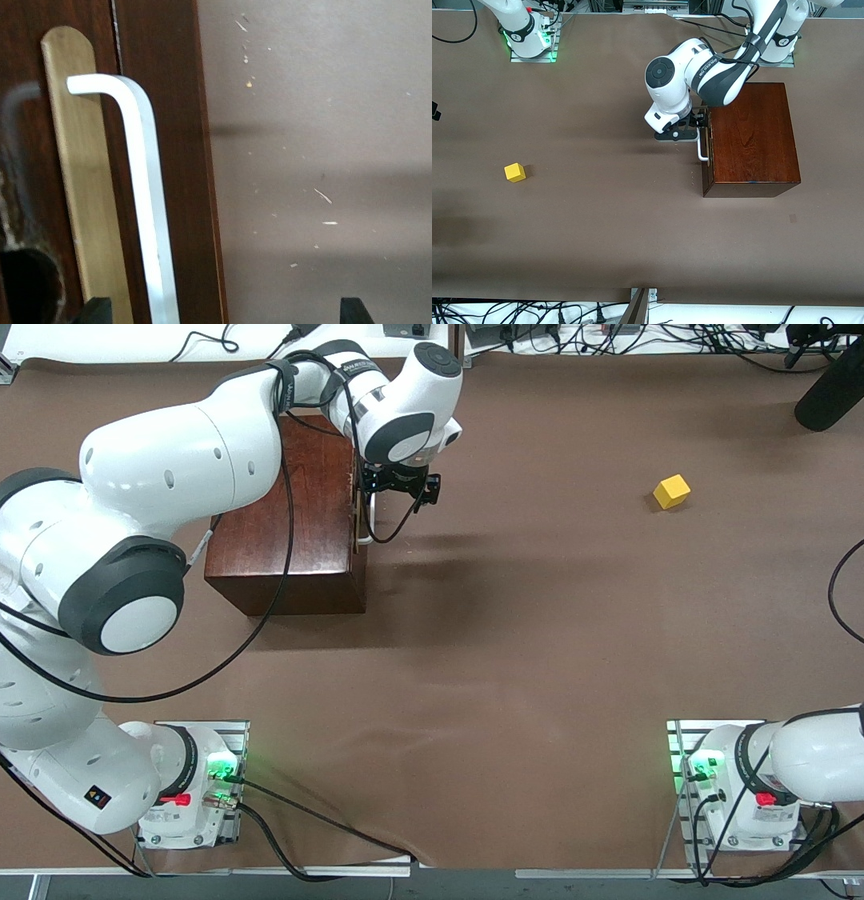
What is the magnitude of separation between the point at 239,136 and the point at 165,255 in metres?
0.156

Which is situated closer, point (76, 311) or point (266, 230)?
point (76, 311)

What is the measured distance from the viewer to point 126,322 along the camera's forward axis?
0.195m

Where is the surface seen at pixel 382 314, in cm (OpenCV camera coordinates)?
(13.2, 12.1, 29.5)

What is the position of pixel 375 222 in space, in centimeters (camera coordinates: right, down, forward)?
(12.1, 4.6, 28.4)

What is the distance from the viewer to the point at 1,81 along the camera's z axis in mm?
139

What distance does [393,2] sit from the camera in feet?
0.830

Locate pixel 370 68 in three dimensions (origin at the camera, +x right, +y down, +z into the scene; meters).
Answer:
(0.110, -0.066, 0.266)

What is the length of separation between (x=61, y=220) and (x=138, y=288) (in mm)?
65

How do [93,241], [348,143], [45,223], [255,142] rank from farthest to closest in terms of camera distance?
[255,142] > [348,143] > [93,241] > [45,223]

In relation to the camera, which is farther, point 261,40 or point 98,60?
point 261,40

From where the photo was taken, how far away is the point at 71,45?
0.168 m

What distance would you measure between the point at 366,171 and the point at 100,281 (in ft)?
0.649

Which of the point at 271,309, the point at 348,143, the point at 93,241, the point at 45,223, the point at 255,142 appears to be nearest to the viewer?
the point at 45,223

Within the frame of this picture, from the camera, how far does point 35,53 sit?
153 millimetres

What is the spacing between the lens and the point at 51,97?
0.158m

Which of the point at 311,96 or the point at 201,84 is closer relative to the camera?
the point at 311,96

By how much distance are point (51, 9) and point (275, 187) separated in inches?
7.93

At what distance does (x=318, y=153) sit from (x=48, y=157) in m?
0.195

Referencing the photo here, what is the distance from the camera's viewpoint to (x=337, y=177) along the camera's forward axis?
288mm

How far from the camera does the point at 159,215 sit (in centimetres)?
16.9

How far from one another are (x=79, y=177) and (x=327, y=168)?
18.6 centimetres

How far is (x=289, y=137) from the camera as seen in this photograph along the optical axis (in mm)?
295
